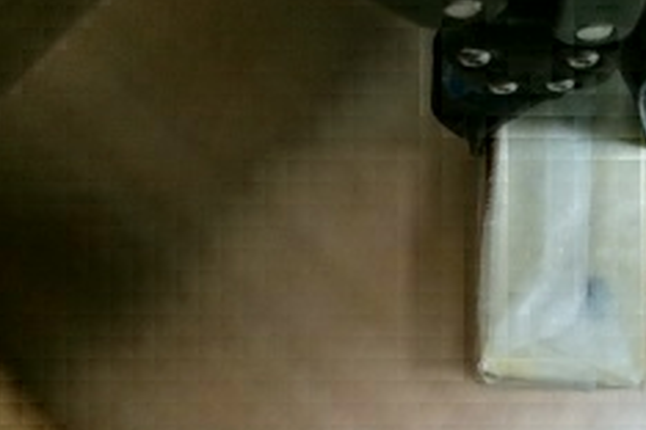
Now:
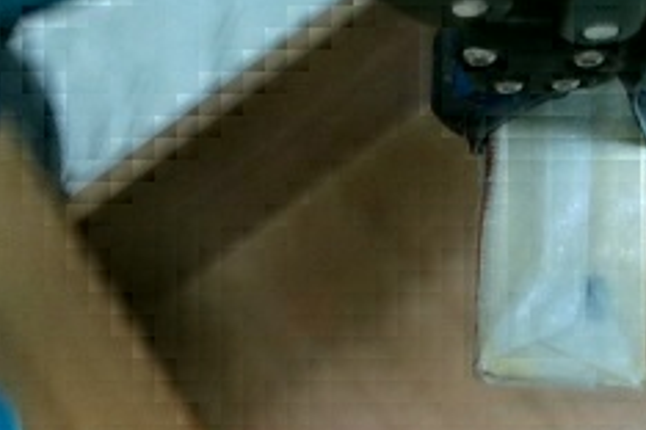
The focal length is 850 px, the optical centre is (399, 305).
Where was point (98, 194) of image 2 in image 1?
out of view
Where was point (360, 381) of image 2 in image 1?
[302, 240]
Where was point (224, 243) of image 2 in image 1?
[40, 30]
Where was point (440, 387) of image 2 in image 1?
[436, 234]
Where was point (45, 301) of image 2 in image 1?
out of view
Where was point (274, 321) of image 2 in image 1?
[144, 155]
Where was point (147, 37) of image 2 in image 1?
out of view
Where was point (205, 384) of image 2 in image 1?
[39, 273]
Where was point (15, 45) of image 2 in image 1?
out of view
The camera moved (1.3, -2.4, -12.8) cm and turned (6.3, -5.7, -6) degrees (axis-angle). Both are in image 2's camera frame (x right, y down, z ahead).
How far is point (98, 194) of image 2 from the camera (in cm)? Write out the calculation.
Same point in image 1: out of view, so can't triangulate
Depth by eye ≈ 25.8 cm
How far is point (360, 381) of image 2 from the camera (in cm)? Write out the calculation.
Same point in image 1: (302, 240)
Lens distortion: small
With the camera's turn undone = (302, 240) rotated by (-6.3, 5.7, 6) degrees = (389, 328)
Disparity in y = 328 − 381 = -53 px
Pixels from centre = 328 − 305 = 23 px
Depth = (focal length × move down − pixels from centre × move ahead) ÷ disparity = (850 × (-2.4) − 23 × (-12.8)) ÷ (-53) = (-2040 − (-294.4)) ÷ (-53) = -1745.6 ÷ (-53) = 32.9 cm
